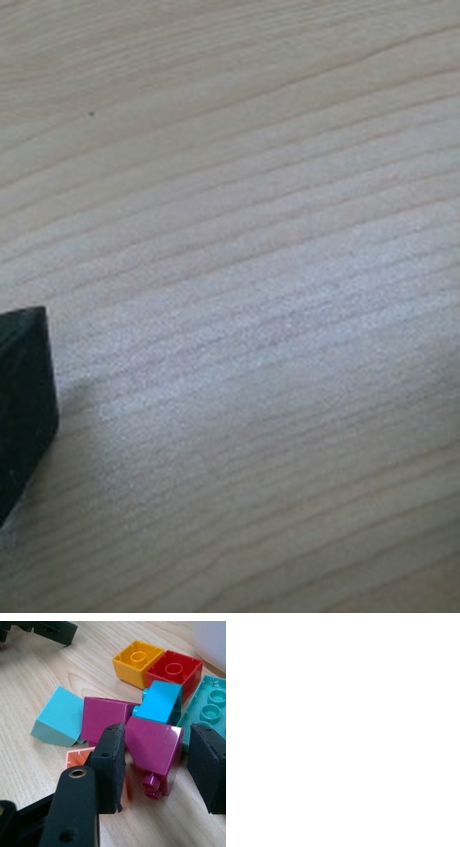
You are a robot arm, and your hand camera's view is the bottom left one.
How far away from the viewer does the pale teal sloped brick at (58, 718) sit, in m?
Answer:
0.136 metres
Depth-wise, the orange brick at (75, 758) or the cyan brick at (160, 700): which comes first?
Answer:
the orange brick
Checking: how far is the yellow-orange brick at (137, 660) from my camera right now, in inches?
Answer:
6.4 inches
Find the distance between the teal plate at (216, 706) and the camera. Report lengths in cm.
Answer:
13.8 centimetres
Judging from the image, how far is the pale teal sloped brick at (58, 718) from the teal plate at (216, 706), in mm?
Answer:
106 millimetres
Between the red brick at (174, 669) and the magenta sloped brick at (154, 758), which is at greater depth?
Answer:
the red brick
